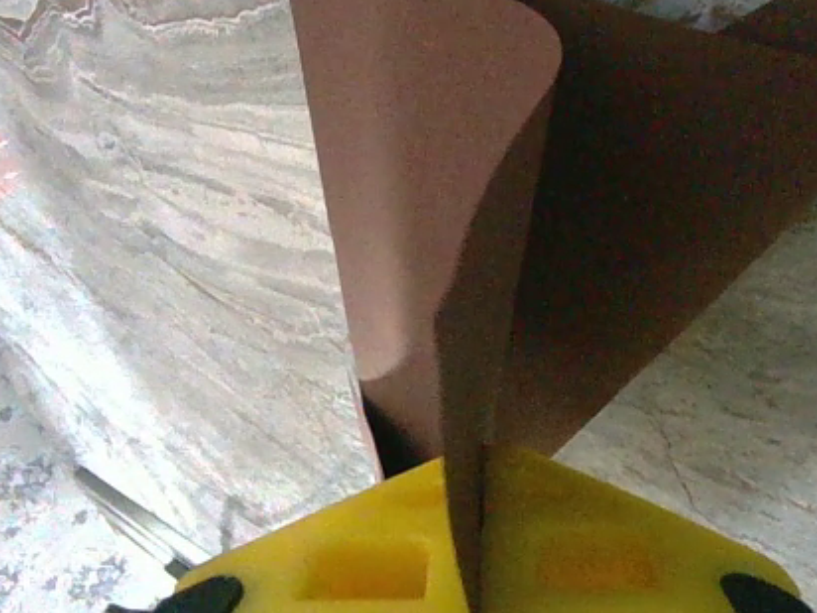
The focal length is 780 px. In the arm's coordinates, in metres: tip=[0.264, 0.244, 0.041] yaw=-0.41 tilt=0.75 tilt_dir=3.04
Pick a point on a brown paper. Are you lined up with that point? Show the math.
Brown paper: at (538, 217)
Going straight down, the gripper lands at: (586, 379)
Offset right in the image ≈ -0.009 m
Offset up in the image ≈ 0.026 m
Image right, in the arm's axes = (cos(yaw), sin(yaw)) = (cos(-0.41), sin(-0.41)) = (0.917, -0.399)
Image up, in the arm's axes = (-sin(yaw), cos(yaw)) = (0.399, 0.917)
Move = offset right * image right + offset up * image up = -0.009 * (0.917, -0.399) + 0.026 * (0.399, 0.917) = (0.002, 0.027) m
Goal = tip + move = (0.264, 0.244) + (0.002, 0.027) = (0.266, 0.271) m
Length of the move = sqrt(0.002^2 + 0.027^2) = 0.027 m
Lined up (within 0.02 m)? 0.027 >= 0.02, so no
